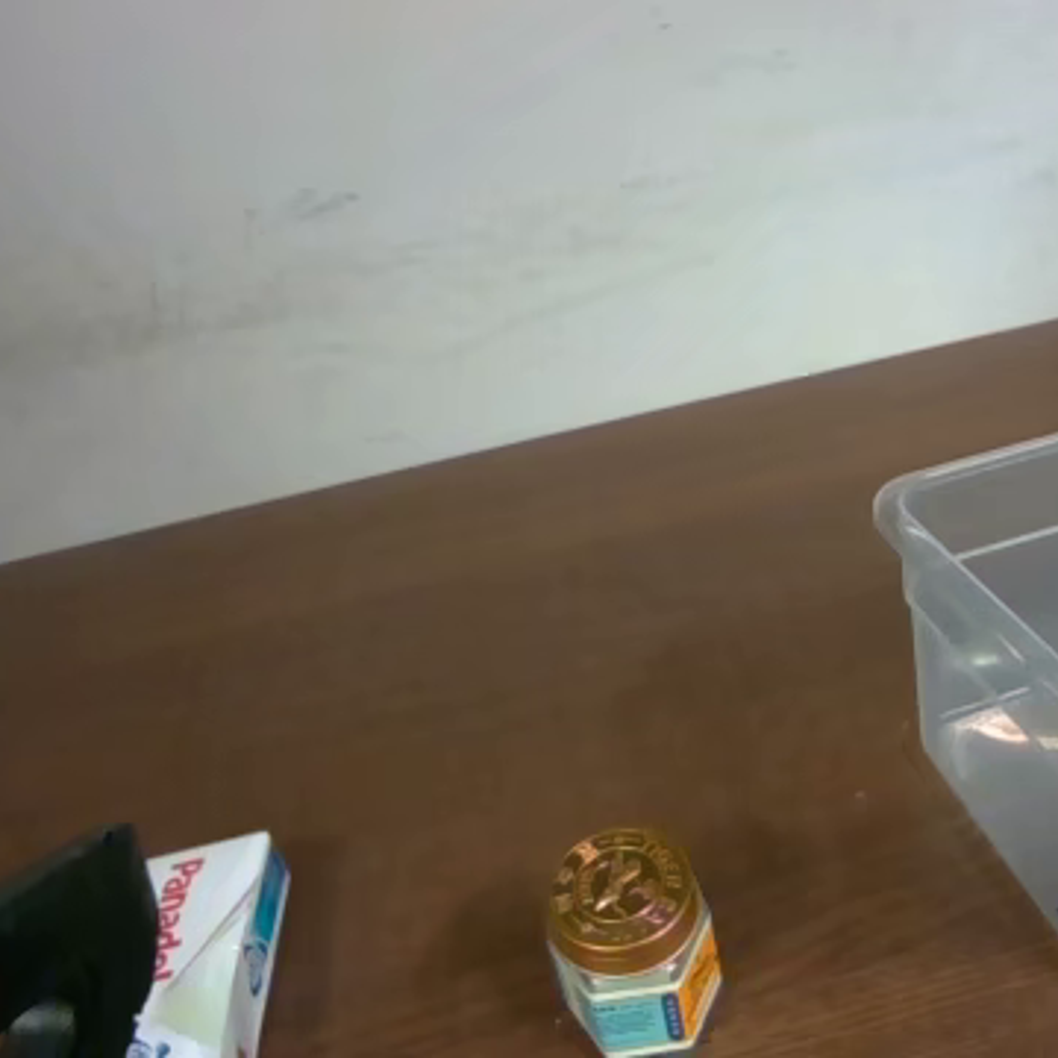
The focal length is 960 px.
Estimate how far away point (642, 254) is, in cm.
59.3
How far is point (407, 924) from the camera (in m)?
0.307
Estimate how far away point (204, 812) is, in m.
0.371
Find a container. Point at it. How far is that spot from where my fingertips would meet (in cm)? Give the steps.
Where the fingertips would meet: at (615, 869), depth ≈ 9.5 cm
Container: at (630, 915), depth ≈ 23.6 cm
Ahead = object depth − fingertip depth = 23.6 − 9.5 = 14.1 cm
Right of the fingertips ≈ 0.2 cm
Down from the fingertips ≈ 6.1 cm
Straight-line distance = √(ahead² + right² + down²) = √(14.1² + 0.2² + 6.1²) = 15.4 cm
